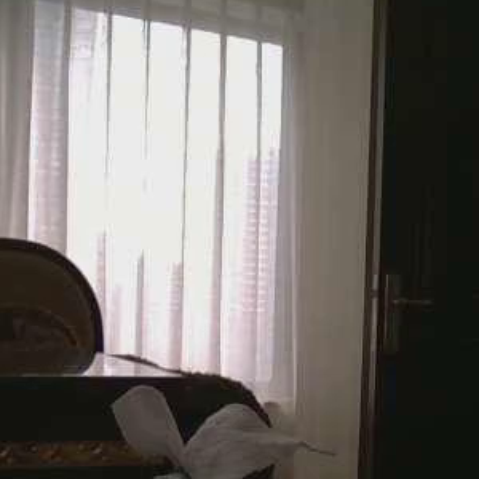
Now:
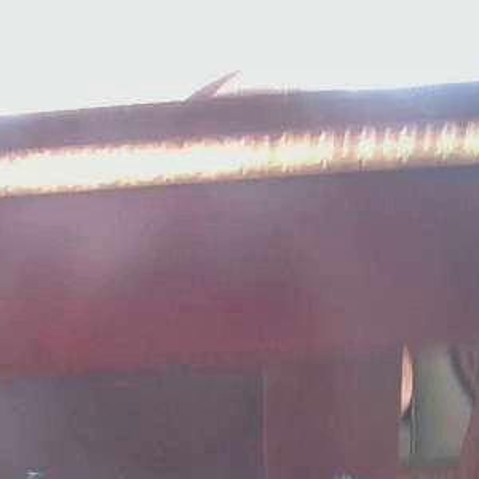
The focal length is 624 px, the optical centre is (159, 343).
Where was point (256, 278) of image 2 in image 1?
out of view
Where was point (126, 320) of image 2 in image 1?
out of view
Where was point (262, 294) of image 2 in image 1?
out of view
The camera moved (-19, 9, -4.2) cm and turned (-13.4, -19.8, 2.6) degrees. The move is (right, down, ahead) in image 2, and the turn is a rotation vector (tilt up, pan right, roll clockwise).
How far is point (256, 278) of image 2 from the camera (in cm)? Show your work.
Match in image 1: out of view, so can't triangulate
Depth: about 38.7 cm
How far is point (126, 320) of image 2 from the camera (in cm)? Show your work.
Match in image 1: out of view, so can't triangulate
Depth: about 39.8 cm
